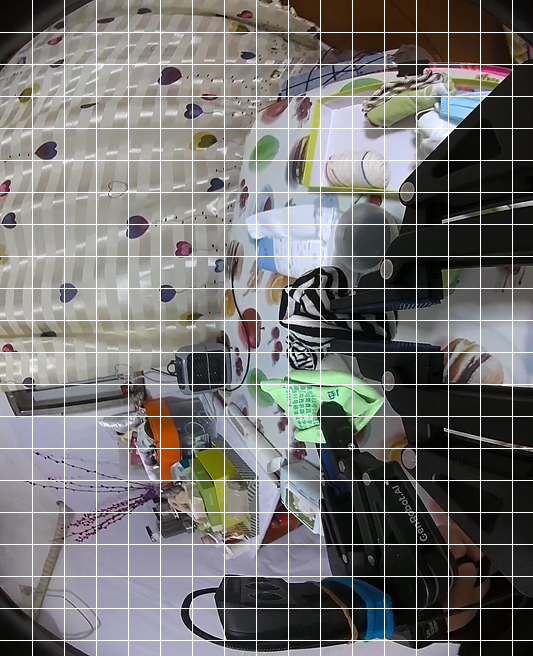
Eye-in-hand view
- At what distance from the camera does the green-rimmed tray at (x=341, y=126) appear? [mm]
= 264
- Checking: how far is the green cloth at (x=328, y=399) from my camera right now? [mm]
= 165
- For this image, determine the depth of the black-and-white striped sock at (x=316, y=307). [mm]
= 128
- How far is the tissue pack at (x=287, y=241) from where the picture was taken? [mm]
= 284
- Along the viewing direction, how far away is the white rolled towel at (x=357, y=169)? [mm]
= 214
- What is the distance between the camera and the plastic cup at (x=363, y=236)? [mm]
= 218
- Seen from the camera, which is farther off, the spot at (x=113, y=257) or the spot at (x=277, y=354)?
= spot at (x=113, y=257)
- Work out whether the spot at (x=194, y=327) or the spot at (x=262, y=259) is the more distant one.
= spot at (x=194, y=327)
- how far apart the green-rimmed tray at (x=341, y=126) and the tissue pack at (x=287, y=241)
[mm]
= 203
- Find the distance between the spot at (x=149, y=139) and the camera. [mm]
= 434
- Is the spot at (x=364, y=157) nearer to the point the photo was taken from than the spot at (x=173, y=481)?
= yes
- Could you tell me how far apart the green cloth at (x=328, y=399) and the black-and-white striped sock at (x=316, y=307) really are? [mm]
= 71
